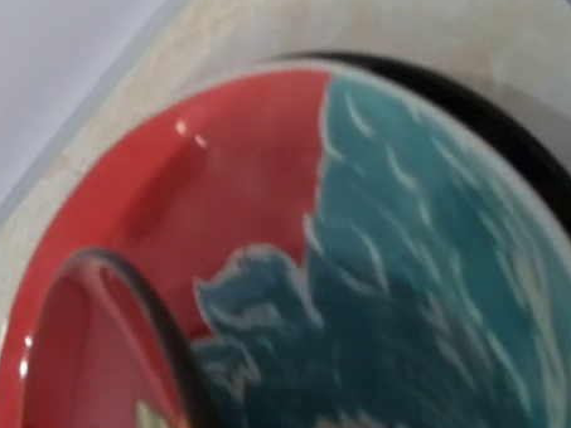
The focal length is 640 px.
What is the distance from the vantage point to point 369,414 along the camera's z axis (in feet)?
0.55

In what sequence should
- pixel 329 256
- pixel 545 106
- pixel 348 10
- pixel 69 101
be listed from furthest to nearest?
pixel 69 101
pixel 348 10
pixel 329 256
pixel 545 106

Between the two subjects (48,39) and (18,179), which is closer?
(48,39)

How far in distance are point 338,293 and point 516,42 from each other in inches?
3.36

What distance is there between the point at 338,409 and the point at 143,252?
80 mm

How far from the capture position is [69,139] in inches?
13.15

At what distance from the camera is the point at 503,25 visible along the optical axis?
0.17 metres

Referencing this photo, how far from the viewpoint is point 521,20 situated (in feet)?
0.56

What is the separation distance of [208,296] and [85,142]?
0.469 ft

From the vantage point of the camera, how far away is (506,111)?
0.549 ft

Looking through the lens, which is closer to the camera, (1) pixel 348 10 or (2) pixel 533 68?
(2) pixel 533 68

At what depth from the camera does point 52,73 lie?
1.067 feet

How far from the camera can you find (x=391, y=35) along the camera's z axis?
0.653 ft

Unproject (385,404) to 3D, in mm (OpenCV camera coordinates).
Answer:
(27, 50, 165)

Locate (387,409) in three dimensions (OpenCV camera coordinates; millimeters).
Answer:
(27, 51, 164)

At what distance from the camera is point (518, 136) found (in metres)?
0.16

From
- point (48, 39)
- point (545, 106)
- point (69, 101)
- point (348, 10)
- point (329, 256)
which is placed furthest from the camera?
point (69, 101)

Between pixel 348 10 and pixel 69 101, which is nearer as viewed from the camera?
pixel 348 10

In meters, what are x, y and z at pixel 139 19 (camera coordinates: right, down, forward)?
(-0.074, -0.100, 0.318)

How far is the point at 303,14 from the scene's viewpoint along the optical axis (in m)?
0.23

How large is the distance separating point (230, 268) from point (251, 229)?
0.046 ft

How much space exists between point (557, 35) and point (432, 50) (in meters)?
0.04

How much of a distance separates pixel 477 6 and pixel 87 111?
221 millimetres
